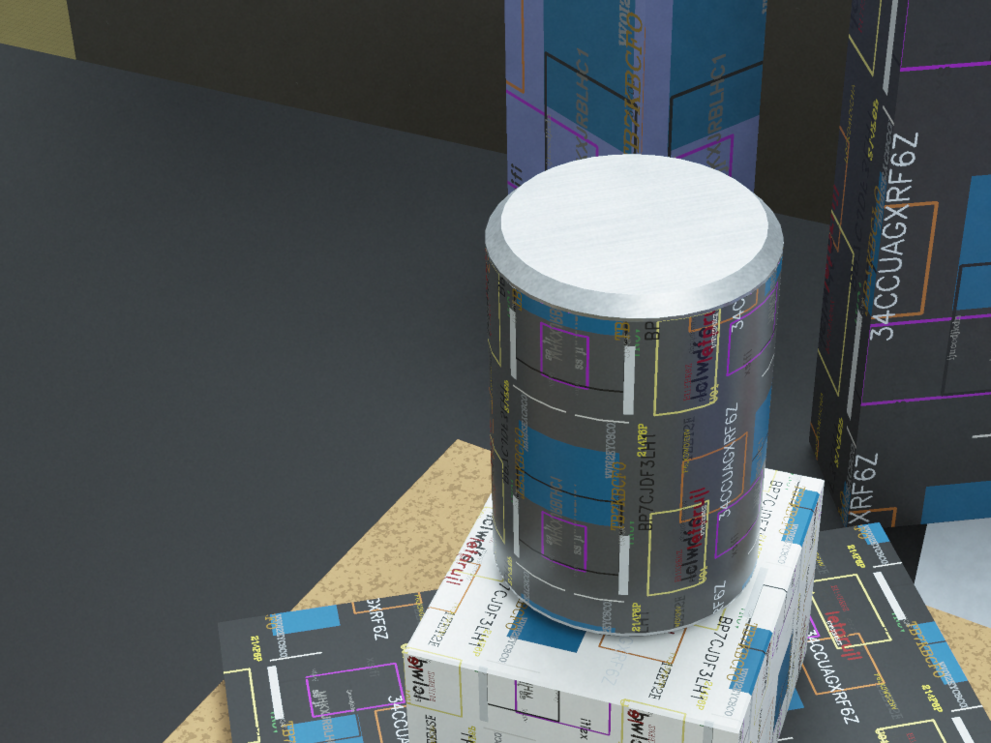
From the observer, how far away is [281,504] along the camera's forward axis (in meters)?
0.79

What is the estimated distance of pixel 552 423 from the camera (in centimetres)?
47.4

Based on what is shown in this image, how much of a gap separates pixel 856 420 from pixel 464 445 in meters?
0.15

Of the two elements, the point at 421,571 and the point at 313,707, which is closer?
the point at 313,707

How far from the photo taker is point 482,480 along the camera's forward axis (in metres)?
0.70

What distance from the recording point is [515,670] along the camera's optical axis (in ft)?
1.65

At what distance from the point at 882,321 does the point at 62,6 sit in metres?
2.81

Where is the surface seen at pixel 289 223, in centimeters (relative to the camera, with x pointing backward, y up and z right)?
(-96.5, 7.4, -10.4)

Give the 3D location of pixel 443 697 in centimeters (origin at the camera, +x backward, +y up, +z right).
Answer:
(-51.5, -8.7, -1.4)

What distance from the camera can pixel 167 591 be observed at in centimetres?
74.6

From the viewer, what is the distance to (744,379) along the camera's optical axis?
471 millimetres

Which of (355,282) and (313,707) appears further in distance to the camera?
(355,282)

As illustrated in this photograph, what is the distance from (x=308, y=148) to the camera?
1.03m

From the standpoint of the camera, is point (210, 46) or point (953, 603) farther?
point (210, 46)

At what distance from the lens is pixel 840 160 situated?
72.6cm

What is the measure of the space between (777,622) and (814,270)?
16.73 inches

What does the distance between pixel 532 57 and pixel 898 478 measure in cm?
24.9
